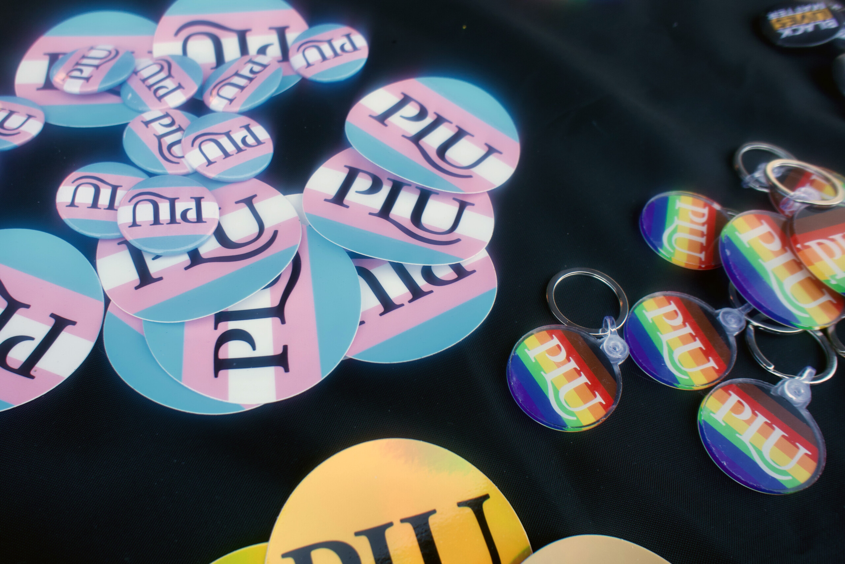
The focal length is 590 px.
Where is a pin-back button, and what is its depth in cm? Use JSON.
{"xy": [167, 215], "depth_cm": 18.9}
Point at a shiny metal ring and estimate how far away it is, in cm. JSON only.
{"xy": [776, 373], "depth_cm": 19.4}
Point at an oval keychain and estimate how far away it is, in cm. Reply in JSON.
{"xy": [569, 364], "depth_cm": 18.8}
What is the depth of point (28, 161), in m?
0.210
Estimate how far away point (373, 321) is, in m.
0.187
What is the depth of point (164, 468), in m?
0.167
